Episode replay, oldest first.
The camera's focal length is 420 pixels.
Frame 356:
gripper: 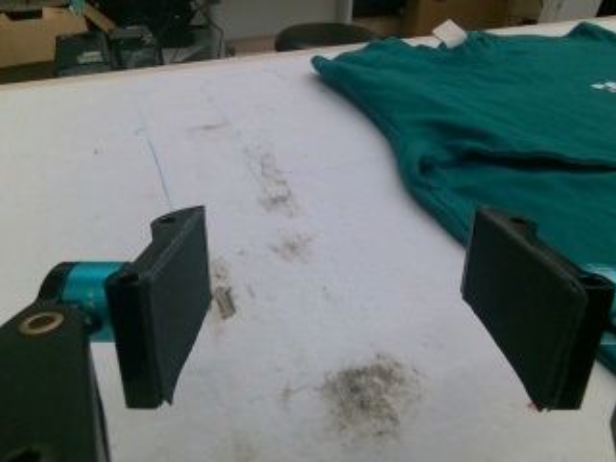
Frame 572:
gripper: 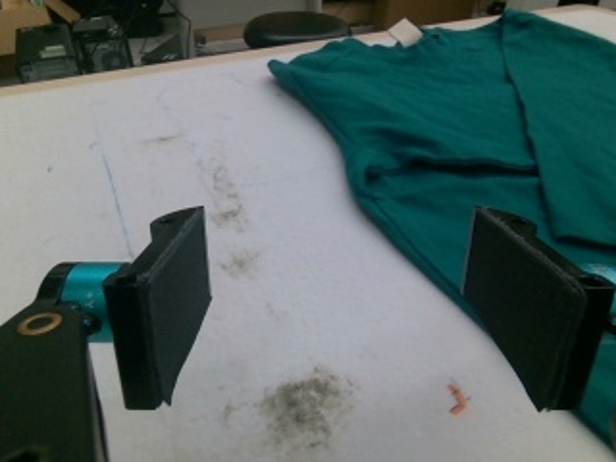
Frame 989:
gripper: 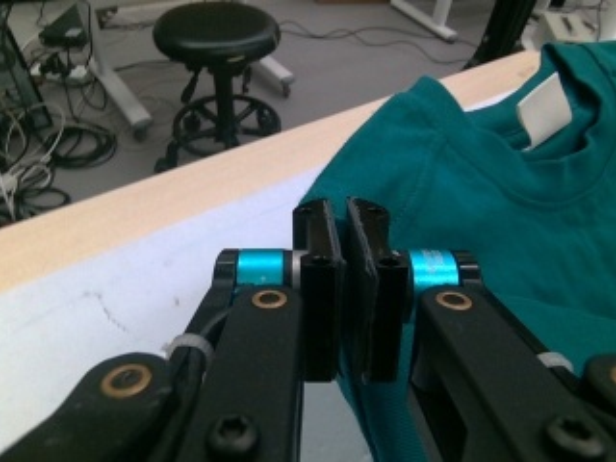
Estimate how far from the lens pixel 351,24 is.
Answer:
about 84.3 inches
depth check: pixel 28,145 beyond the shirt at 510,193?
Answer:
yes
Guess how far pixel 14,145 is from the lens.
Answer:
about 51.0 inches
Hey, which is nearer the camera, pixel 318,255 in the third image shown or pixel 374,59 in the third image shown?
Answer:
pixel 318,255 in the third image shown
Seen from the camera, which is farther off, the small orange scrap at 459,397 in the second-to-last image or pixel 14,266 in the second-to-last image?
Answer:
pixel 14,266 in the second-to-last image
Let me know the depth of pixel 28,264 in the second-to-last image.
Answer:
about 7.6 inches
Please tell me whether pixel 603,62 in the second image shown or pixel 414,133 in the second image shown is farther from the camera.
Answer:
pixel 603,62 in the second image shown
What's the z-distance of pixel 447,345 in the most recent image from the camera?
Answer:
about 2.5 inches
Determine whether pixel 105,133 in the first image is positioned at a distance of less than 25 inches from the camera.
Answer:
yes
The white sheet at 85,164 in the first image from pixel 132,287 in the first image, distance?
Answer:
about 8.0 inches
